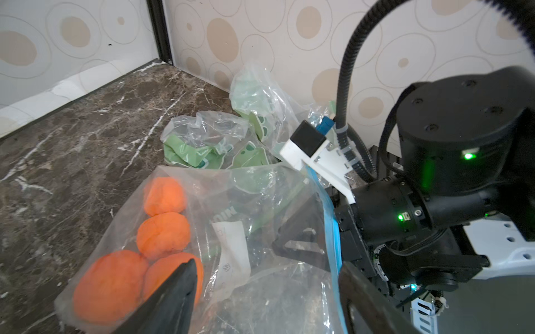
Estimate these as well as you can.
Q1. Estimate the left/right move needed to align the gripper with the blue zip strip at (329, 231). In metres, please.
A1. 0.061m right.

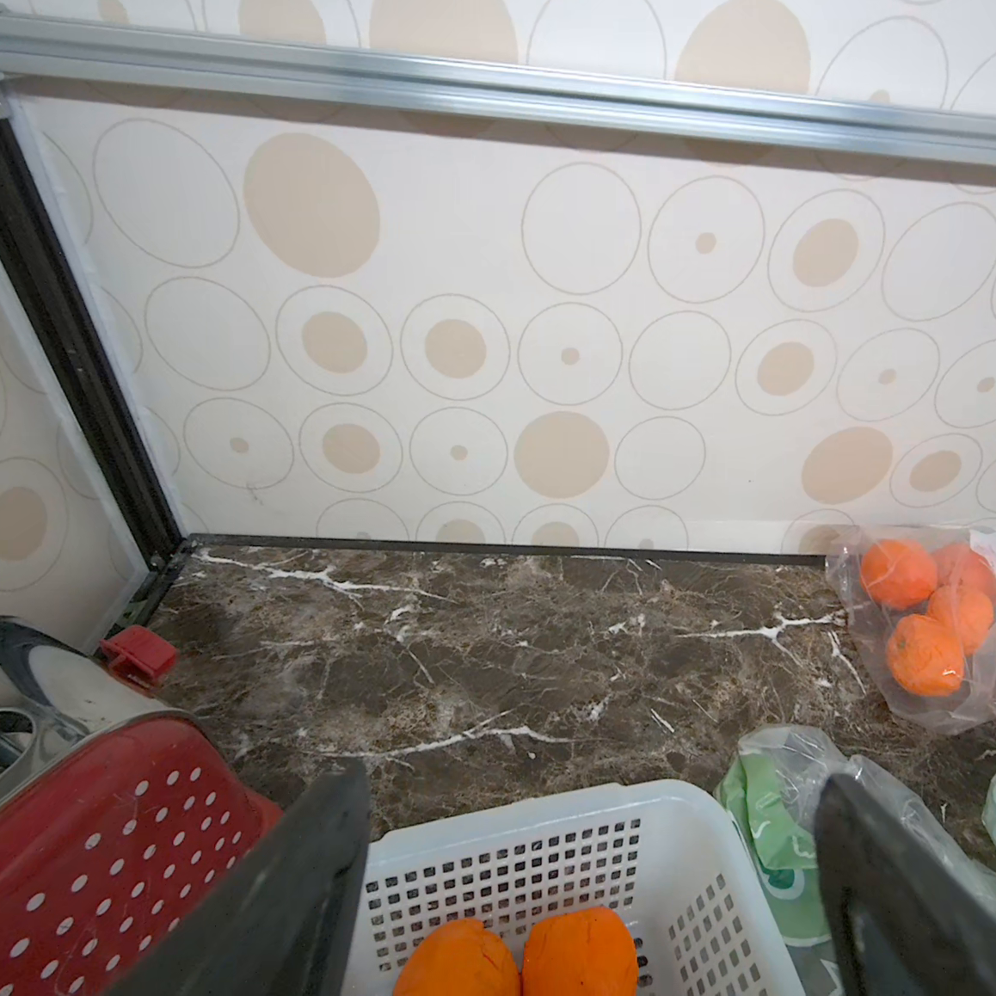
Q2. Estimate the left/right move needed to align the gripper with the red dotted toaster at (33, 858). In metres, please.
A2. 0.226m left.

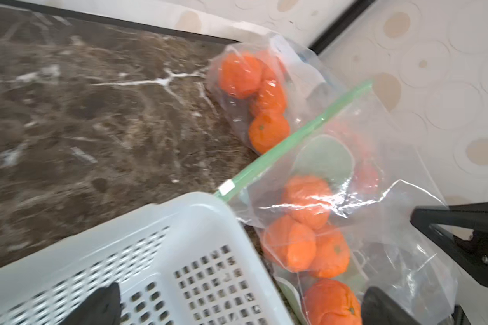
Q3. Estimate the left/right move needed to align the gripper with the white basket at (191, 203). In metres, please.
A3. 0.037m left.

